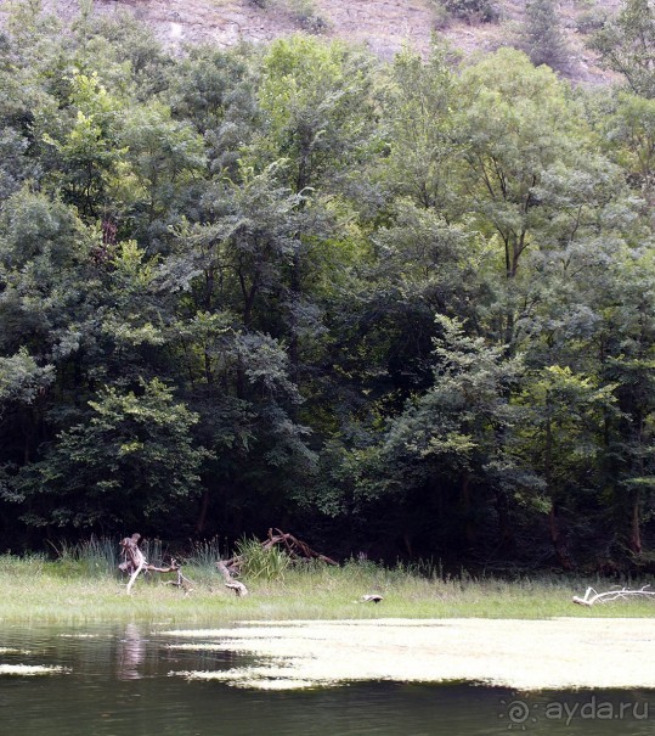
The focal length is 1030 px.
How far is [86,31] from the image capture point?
180ft

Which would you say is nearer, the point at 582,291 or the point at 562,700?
the point at 562,700

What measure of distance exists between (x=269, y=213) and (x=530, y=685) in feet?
74.4

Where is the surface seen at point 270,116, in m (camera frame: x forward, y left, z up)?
(37.88, 2.11, 9.28)

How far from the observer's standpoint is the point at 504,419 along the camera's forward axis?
30.9 metres

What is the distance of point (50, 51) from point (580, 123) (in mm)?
21439

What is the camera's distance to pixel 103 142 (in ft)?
110

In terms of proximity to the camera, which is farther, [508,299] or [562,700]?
[508,299]

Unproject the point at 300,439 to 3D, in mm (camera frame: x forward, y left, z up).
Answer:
(35000, 911, -2443)

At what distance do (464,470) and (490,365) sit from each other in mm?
3832

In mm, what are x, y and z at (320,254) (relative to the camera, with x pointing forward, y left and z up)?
(36469, 259, 4013)

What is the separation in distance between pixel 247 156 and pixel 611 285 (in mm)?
13522

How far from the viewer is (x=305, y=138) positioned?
36375 mm

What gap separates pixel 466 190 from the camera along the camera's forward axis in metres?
38.1

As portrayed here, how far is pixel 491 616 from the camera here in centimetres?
2252

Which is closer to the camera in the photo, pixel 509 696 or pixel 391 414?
pixel 509 696

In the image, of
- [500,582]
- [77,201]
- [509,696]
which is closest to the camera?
[509,696]

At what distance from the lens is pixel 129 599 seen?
2312 centimetres

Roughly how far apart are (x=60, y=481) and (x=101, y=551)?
10.4 ft

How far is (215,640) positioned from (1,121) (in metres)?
24.8

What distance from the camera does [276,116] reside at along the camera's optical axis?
3778 centimetres

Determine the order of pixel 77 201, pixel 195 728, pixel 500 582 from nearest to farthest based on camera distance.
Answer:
1. pixel 195 728
2. pixel 500 582
3. pixel 77 201

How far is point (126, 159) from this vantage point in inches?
1385
